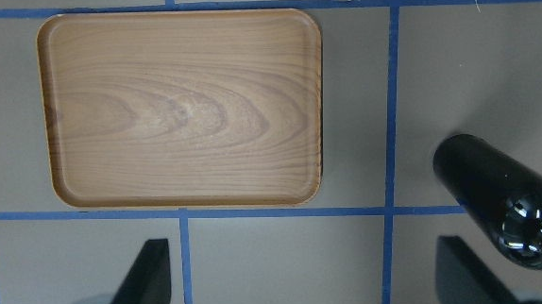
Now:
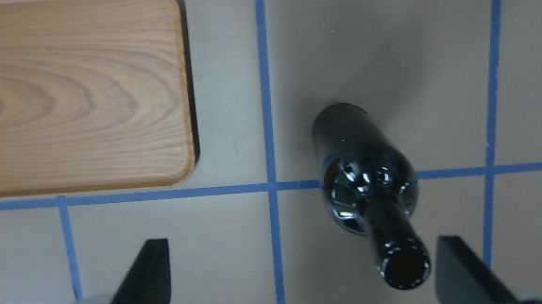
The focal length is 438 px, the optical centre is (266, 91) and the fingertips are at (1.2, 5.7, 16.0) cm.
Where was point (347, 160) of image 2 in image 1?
[514, 196]
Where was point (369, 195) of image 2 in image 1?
out of view
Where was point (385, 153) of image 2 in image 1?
out of view
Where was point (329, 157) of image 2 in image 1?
[487, 191]
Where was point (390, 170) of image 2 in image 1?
out of view
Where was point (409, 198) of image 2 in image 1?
out of view
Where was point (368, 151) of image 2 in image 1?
[534, 188]
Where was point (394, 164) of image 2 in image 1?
out of view
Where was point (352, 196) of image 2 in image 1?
[527, 231]
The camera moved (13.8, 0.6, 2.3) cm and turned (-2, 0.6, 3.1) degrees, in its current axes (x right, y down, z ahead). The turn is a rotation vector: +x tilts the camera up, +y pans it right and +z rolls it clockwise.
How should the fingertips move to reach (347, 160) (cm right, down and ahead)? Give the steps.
In image 1: (514, 196)
Lens distortion: small
With the camera's turn undone = (514, 196) rotated by (2, -0.6, -3.1) degrees = (511, 166)
Parallax in x = 511 − 347 = 164 px
Pixels from centre = 511 − 266 = 245 px
Depth = (focal length × move right − pixels from centre × move ahead) ÷ parallax = (438 × 13.8 − 245 × 2.3) ÷ 164 = (6044.4 − 563.5) ÷ 164 = 5480.9 ÷ 164 = 33.4 cm
Right of the camera = (x − centre x) × depth ÷ focal length = (347 − 266) × 33.4 ÷ 438 = 6.2 cm
Down from the camera = (y − centre y) × depth ÷ focal length = (160 − 91) × 33.4 ÷ 438 = 5.3 cm
Offset = (right, down, depth) − fingertips = (6.2, 5.3, 33.4) − (1.2, 5.7, 16.0) = (5.0, -0.4, 17.4) cm
Is that point where the fingertips would close? no
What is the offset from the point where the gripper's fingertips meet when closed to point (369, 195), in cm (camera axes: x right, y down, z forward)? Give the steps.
In image 1: out of view, so can't triangulate
Depth ≈ 30.5 cm
Right of the camera = (x − centre x) × depth ÷ focal length = (369 − 266) × 30.5 ÷ 438 = 7.2 cm
Down from the camera = (y − centre y) × depth ÷ focal length = (195 − 91) × 30.5 ÷ 438 = 7.2 cm
Offset = (right, down, depth) − fingertips = (7.2, 7.2, 30.5) − (1.2, 5.7, 16.0) = (6.0, 1.5, 14.5) cm
Is that point where the fingertips would close? no
